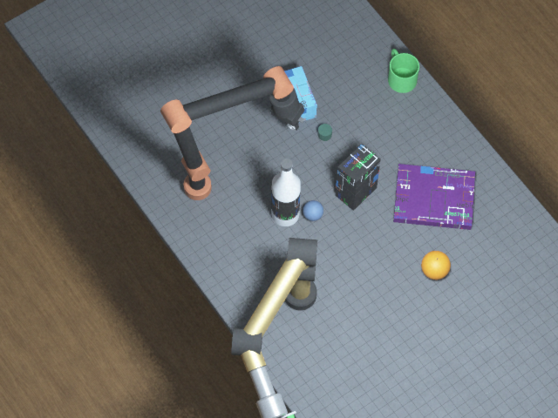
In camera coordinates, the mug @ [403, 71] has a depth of 480 cm.
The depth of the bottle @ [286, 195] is 442 cm.
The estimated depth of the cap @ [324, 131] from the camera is 468 cm.
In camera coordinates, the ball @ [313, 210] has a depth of 455 cm.
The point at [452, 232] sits 458 cm from the camera.
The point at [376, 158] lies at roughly 448 cm from the camera.
